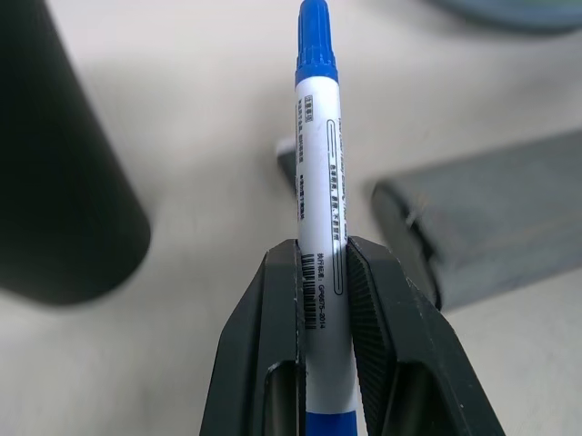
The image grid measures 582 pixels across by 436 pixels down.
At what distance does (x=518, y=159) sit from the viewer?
151 millimetres

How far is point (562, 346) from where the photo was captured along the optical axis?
0.136 m

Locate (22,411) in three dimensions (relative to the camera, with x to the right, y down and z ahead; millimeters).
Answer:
(-88, 62, 117)

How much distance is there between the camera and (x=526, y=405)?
0.410 ft

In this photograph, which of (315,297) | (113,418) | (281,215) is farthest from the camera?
(281,215)

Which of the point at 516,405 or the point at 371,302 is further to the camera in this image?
the point at 516,405

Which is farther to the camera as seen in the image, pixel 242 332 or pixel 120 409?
pixel 120 409

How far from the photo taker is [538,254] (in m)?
0.137

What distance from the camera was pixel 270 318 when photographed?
0.213 feet

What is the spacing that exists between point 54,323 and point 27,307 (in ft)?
0.044

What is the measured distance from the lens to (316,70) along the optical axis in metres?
0.108

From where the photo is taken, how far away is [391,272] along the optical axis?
2.95 inches

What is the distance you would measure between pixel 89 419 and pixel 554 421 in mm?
157

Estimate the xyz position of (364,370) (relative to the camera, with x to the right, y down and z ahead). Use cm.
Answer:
(1.5, 3.1, 7.3)

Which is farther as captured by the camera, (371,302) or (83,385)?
(83,385)

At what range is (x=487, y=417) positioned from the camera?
0.174ft

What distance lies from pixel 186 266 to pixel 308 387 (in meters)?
0.079

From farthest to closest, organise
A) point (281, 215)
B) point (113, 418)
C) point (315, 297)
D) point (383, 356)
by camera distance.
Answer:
point (281, 215) > point (113, 418) > point (315, 297) > point (383, 356)

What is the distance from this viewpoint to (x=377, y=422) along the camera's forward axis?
65 mm

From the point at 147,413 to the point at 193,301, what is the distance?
4.0 cm

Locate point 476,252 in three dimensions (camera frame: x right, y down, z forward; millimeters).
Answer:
(66, 11, 128)

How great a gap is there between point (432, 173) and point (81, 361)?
0.494ft

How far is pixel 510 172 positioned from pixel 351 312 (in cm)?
10.5
